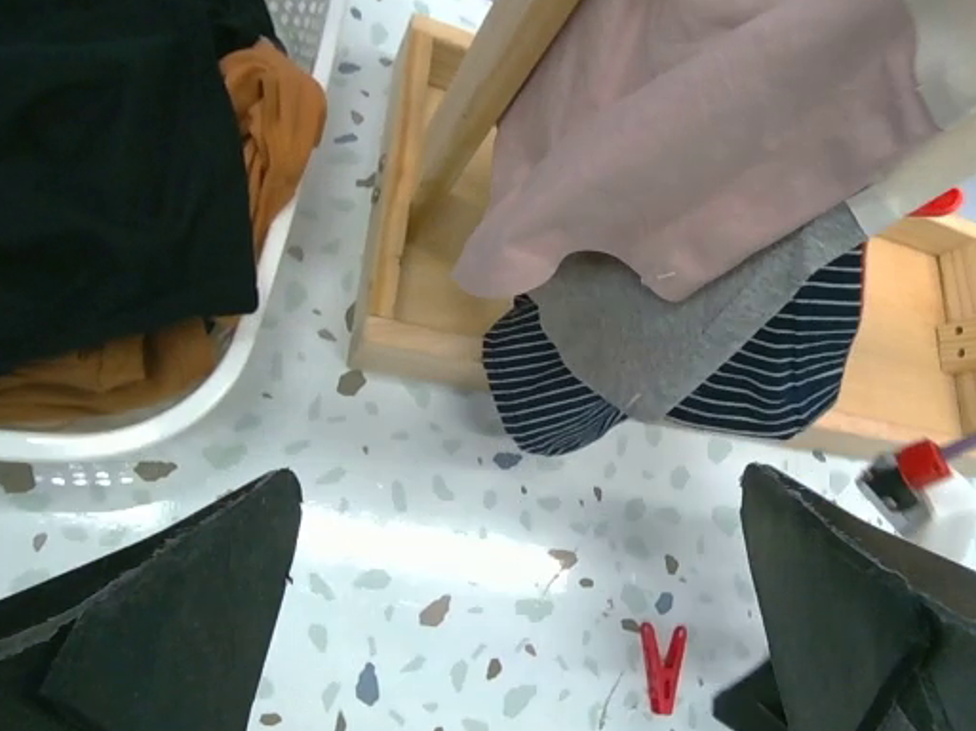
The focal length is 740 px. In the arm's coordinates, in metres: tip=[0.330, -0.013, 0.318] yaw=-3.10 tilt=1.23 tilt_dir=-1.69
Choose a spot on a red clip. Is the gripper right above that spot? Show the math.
Red clip: pixel (663, 672)
Spot straight below the gripper: (311, 572)
Gap right in the picture: about 0.224 m
Gap up in the picture: about -0.057 m
Picture right, in the arm's axes = (cos(yaw), sin(yaw)) = (cos(-3.10), sin(-3.10)) = (-0.999, -0.042)
Picture up, in the arm's axes = (-sin(yaw), cos(yaw)) = (0.042, -0.999)
Move = gap right * picture right + gap up * picture up = 0.224 * (-0.999, -0.042) + (-0.057) * (0.042, -0.999) = (-0.226, 0.048) m
New position = tip + move = (0.330, -0.013) + (-0.226, 0.048) = (0.104, 0.035) m
Length of the move = sqrt((-0.226)^2 + 0.048^2) = 0.231 m
Lined up (within 0.02 m)? 0.231 >= 0.02, so no
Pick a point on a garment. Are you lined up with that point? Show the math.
Garment: pixel (782, 381)
Spot straight below the gripper: (311, 572)
Gap right in the picture: about 0.134 m
Gap up in the picture: about 0.058 m
Picture right, in the arm's axes = (cos(yaw), sin(yaw)) = (cos(-3.10), sin(-3.10)) = (-0.999, -0.042)
Picture up, in the arm's axes = (-sin(yaw), cos(yaw)) = (0.042, -0.999)
Move = gap right * picture right + gap up * picture up = 0.134 * (-0.999, -0.042) + 0.058 * (0.042, -0.999) = (-0.131, -0.064) m
New position = tip + move = (0.330, -0.013) + (-0.131, -0.064) = (0.199, -0.077) m
Length of the move = sqrt((-0.131)^2 + (-0.064)^2) = 0.146 m
Lined up (within 0.02 m)? 0.146 >= 0.02, so no
